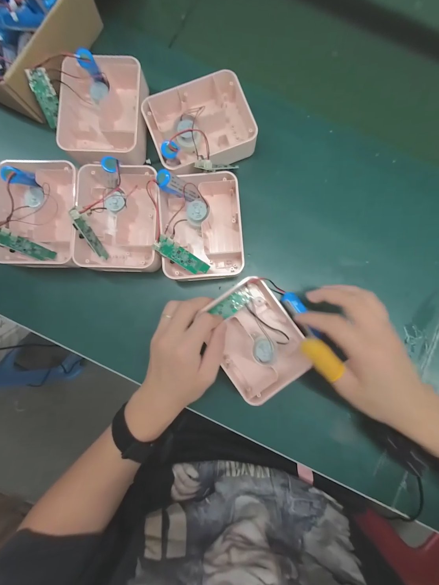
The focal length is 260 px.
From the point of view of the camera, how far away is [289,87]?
1.347 feet

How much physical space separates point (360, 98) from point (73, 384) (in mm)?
1238

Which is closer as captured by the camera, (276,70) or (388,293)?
(388,293)

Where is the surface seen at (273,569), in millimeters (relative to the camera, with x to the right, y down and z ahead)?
(57, 283, 268)

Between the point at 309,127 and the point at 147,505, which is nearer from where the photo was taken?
the point at 309,127

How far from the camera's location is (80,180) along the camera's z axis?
331 mm

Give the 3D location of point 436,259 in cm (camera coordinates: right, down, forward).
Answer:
(29.7, -4.5, 33.4)

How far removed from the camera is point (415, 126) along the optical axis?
35.9 centimetres

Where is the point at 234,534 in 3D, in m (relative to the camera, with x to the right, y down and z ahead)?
(0.020, 0.283, 0.309)

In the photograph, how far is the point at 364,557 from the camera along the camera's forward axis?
29.4 centimetres

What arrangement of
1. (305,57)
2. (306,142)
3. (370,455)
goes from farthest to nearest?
(305,57)
(306,142)
(370,455)

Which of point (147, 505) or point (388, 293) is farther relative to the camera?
point (147, 505)

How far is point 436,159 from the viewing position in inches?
13.76

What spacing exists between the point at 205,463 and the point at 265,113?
0.534 metres

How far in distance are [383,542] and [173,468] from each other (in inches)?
25.79

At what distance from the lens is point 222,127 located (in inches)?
13.95

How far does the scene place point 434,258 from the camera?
0.335 metres

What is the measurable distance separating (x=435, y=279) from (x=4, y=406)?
1.327 metres

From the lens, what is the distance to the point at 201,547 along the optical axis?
304 millimetres

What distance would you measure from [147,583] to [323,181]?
48.5 centimetres

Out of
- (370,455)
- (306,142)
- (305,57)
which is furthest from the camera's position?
(305,57)

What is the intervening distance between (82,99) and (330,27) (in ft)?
1.256

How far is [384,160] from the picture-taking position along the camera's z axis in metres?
0.349
